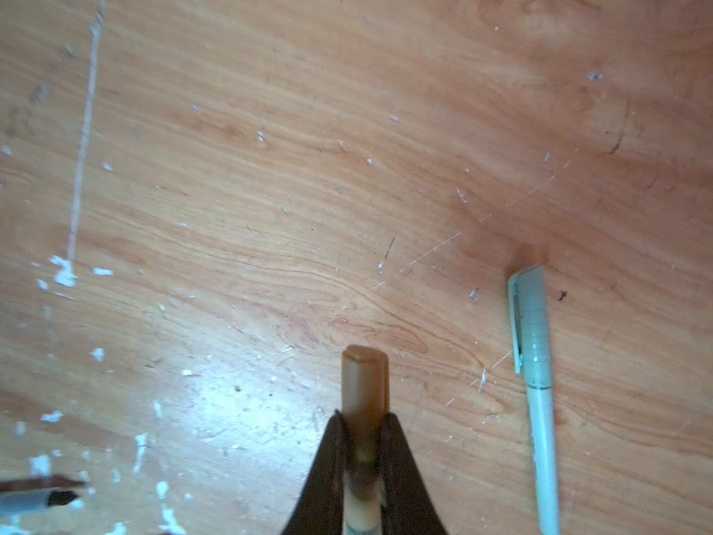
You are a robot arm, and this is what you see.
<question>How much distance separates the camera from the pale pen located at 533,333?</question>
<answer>Its depth is about 14.9cm.</answer>
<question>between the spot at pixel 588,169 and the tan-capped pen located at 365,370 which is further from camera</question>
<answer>The spot at pixel 588,169, I'd say.</answer>
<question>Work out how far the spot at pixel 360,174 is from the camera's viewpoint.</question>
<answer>15.6cm or so.</answer>
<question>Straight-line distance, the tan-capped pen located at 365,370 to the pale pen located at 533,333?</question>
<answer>Approximately 10.7cm.</answer>
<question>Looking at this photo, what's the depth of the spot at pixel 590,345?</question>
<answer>Depth: 15.9cm.</answer>
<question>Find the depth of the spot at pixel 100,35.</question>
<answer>15.6cm or so.</answer>
